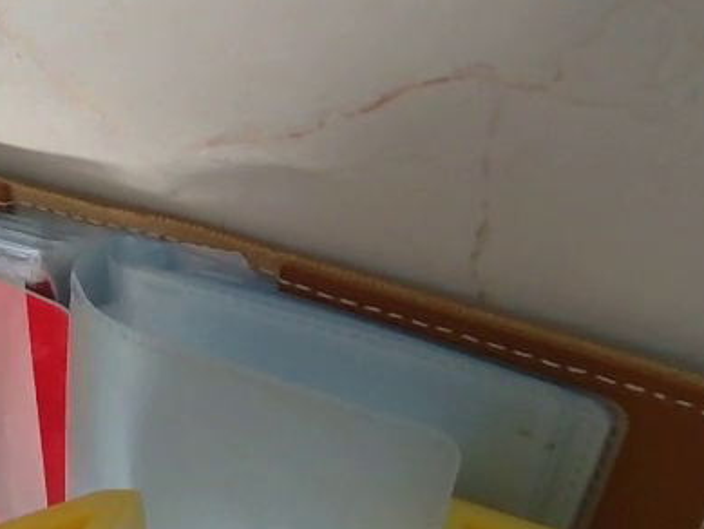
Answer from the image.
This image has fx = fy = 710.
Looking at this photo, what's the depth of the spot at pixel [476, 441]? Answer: 8.9 cm
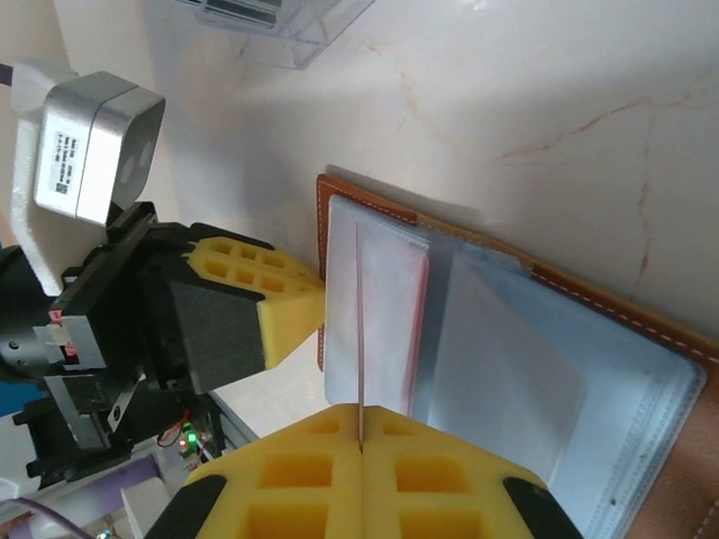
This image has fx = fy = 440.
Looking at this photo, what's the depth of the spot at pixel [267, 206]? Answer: 23.6 cm
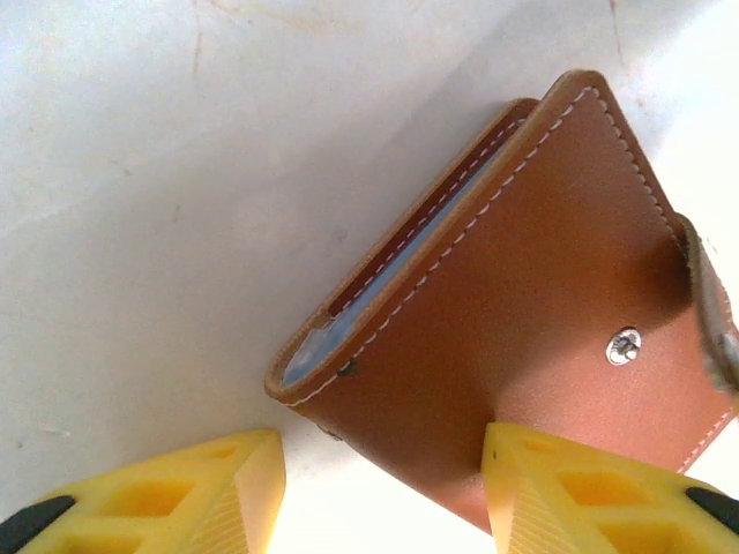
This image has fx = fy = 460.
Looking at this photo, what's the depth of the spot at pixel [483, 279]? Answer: 7.6 cm
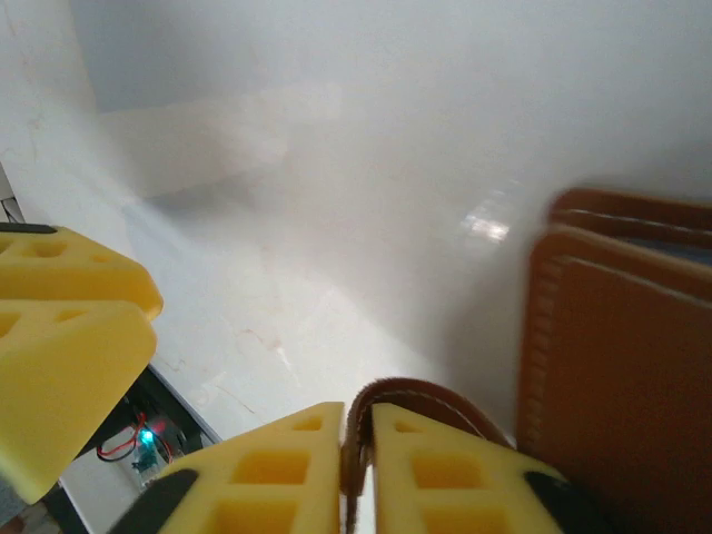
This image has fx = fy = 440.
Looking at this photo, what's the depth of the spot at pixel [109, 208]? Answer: 22.6 cm
